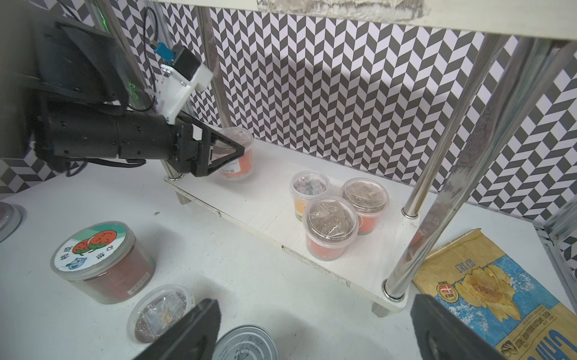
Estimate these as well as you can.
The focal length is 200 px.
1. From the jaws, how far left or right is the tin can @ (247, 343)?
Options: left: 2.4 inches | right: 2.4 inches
left: 2.4 inches
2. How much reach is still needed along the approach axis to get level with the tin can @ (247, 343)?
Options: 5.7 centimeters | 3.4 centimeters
5.7 centimeters
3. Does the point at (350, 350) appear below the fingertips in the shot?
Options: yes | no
yes
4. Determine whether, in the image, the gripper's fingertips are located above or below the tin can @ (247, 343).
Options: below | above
above
